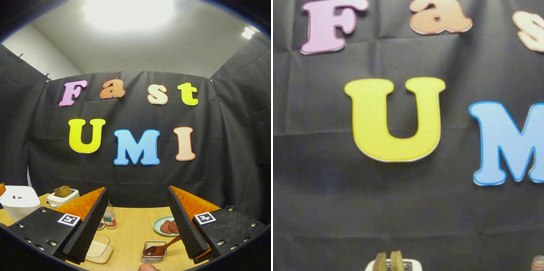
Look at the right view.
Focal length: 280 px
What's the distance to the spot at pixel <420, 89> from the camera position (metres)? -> about 0.918 m
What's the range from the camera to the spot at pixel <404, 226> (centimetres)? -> about 82.2 cm
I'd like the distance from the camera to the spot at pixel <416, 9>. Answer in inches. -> about 40.5 in
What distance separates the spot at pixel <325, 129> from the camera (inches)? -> about 35.5 in
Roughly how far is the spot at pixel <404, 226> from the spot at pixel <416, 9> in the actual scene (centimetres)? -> about 93.6 cm
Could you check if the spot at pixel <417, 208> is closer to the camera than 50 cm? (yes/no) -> no
